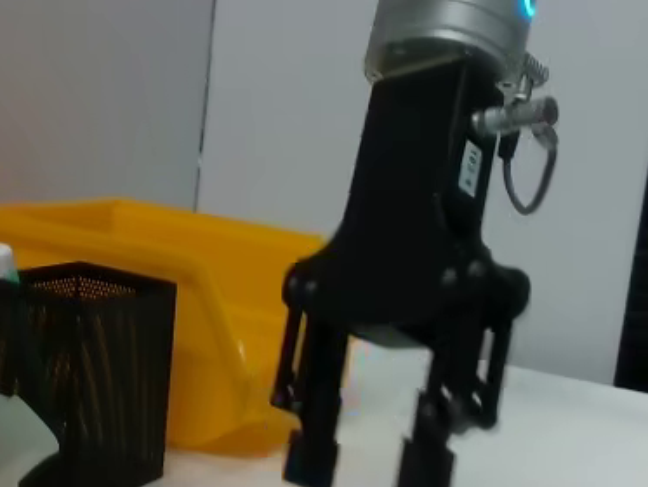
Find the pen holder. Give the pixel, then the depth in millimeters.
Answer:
(80, 378), 508 millimeters

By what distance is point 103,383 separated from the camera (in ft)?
1.71

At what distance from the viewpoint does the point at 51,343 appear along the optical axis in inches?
20.29

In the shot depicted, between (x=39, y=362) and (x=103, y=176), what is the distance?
1.175ft

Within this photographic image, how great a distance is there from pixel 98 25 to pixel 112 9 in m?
0.02

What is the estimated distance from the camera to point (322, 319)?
375 millimetres

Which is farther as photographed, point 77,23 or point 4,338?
point 77,23

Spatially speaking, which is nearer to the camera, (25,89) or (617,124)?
(25,89)

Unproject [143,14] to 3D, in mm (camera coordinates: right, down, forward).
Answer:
(-149, -189, 875)

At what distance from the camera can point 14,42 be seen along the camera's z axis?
0.74 metres

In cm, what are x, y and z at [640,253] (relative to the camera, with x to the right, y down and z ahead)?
(59.8, 1.8, 202.8)

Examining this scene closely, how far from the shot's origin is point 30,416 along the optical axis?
0.48 meters

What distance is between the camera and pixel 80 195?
0.83m

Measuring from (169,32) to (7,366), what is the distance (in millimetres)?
457

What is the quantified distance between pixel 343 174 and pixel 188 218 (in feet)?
0.79

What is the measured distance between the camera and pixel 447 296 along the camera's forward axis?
35.3cm

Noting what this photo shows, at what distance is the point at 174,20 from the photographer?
0.92m

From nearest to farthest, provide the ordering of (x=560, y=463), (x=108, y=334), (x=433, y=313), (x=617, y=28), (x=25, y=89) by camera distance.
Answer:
(x=433, y=313) < (x=108, y=334) < (x=560, y=463) < (x=25, y=89) < (x=617, y=28)
